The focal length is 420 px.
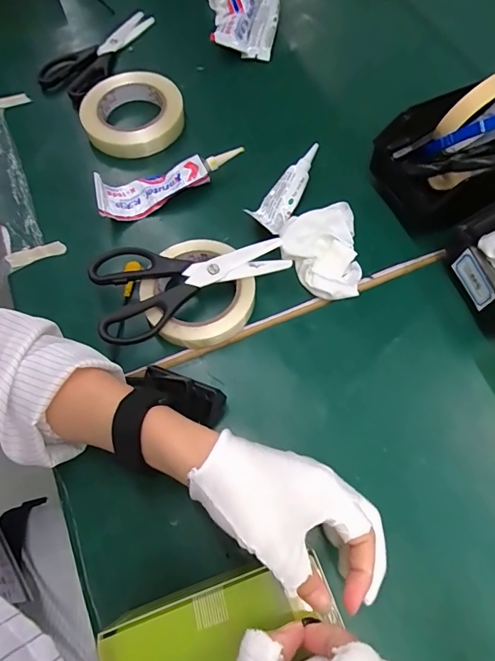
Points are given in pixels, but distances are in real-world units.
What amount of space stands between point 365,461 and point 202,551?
15.5cm

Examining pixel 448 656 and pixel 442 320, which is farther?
pixel 442 320

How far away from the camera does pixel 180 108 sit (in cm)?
50.9

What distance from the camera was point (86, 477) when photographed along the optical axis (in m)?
0.35

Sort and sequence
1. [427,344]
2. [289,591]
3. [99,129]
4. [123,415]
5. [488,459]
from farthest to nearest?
[99,129] > [427,344] > [488,459] > [123,415] > [289,591]

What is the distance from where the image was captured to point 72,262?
461 mm

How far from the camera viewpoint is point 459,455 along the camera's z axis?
0.36 m

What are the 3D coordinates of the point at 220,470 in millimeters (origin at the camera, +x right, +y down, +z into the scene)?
(-16, 86, 251)

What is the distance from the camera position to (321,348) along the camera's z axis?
1.301 ft

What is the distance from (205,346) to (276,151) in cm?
23.9

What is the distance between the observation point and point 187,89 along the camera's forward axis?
592 mm

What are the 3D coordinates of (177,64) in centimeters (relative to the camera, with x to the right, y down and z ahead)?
(-9.6, -36.1, 59.0)

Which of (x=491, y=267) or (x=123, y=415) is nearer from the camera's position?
(x=123, y=415)

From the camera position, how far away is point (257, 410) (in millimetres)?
377

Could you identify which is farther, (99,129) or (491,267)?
(99,129)

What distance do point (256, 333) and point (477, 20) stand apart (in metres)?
0.92

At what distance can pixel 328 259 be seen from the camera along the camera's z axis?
0.41 m

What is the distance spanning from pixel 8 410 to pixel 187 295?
177 millimetres

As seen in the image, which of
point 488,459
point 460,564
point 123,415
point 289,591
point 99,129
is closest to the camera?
point 289,591

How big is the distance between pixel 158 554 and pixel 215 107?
1.845ft

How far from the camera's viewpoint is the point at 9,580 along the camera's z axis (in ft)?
1.17

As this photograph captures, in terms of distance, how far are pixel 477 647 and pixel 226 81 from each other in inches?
26.95

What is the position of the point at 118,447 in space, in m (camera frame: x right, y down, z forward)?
(-0.094, 0.086, 0.299)
